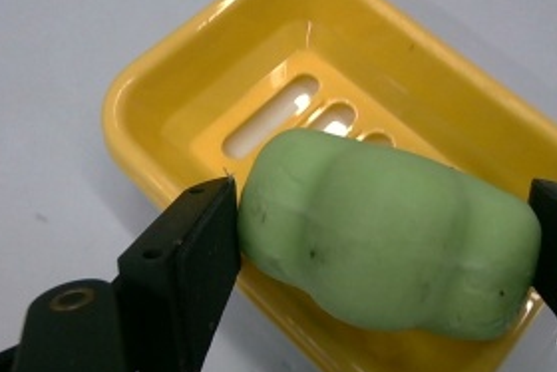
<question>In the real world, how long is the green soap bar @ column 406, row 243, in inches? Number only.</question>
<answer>2.2</answer>
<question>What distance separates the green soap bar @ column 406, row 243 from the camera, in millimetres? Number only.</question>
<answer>68</answer>
